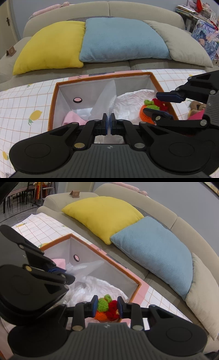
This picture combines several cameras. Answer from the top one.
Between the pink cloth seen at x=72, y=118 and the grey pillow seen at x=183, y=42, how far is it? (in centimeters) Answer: approximately 62.3 cm
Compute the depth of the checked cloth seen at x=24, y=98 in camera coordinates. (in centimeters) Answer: approximately 29.8 cm
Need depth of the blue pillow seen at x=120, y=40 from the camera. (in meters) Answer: approximately 0.378 m
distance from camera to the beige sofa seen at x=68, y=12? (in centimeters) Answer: approximately 71.0 cm
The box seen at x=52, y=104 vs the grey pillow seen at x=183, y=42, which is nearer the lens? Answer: the box
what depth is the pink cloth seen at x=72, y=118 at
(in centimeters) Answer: approximately 20.3 cm
